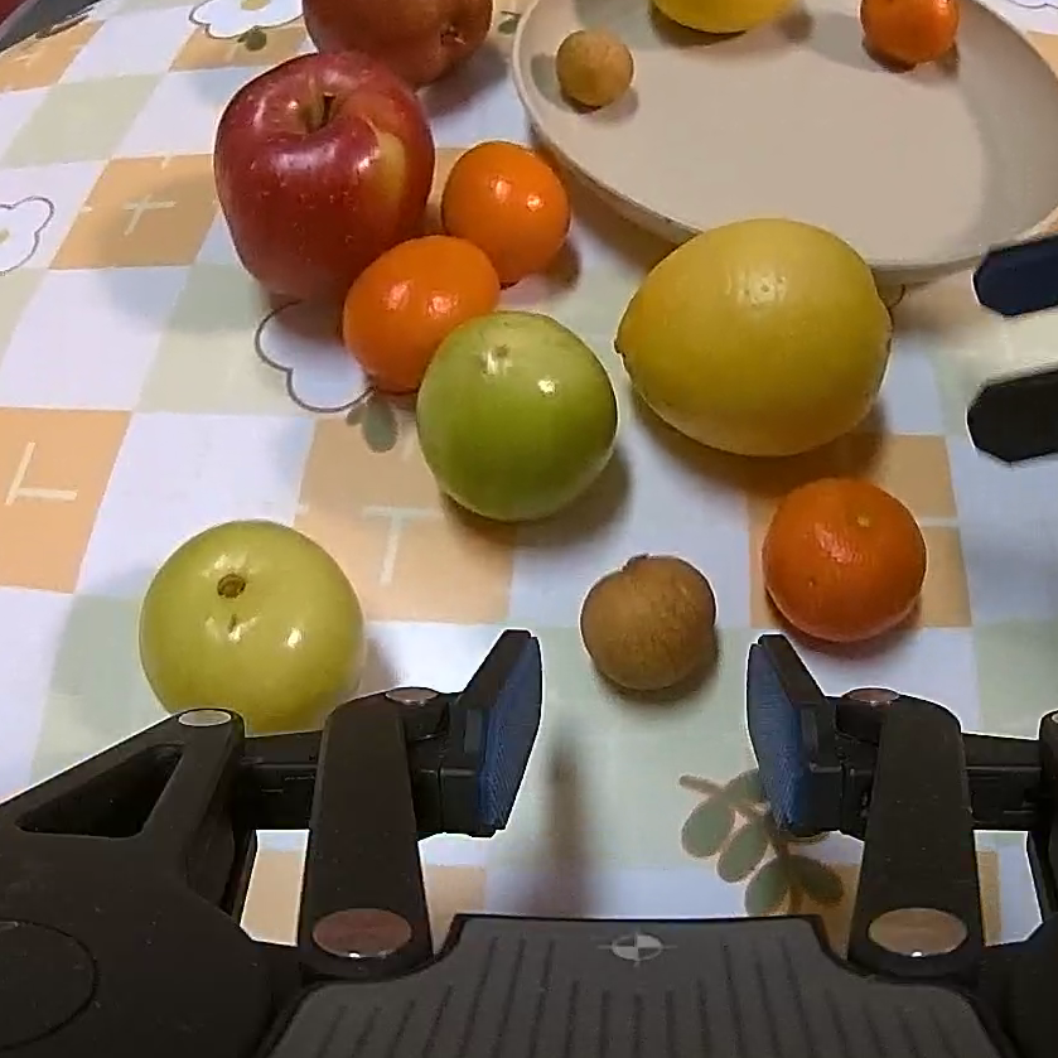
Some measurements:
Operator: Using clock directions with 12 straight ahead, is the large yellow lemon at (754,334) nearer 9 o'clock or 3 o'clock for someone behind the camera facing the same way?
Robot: 3 o'clock
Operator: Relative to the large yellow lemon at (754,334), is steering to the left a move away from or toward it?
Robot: away from
